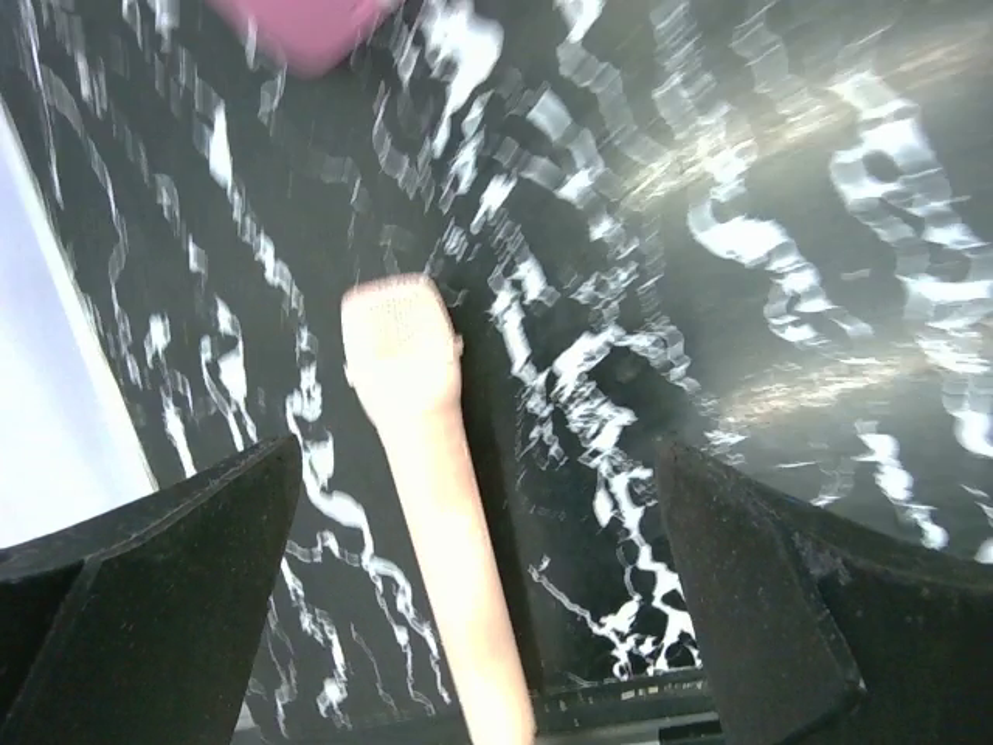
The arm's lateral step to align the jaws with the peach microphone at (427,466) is 0.022 m left.
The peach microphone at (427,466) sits 0.252 m from the camera.
